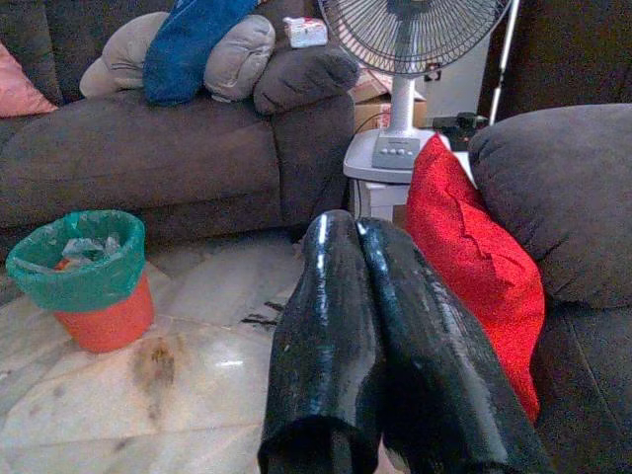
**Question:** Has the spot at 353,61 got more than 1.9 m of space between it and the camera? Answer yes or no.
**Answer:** no

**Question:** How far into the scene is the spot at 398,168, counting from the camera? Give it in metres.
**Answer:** 0.867 m

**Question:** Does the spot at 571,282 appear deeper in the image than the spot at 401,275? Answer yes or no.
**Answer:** yes

